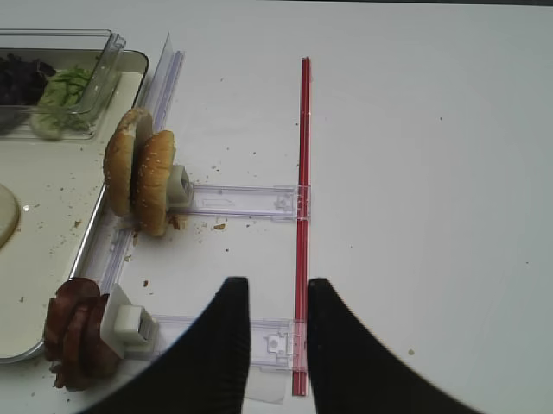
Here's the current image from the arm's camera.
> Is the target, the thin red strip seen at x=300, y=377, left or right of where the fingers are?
right
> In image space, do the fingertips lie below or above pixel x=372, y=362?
above
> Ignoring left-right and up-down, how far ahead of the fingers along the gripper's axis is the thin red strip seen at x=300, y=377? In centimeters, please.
~14.5 centimeters
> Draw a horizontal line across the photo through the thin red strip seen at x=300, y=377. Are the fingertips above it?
yes
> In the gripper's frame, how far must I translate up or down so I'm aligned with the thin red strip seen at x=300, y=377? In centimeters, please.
17.0 centimeters down
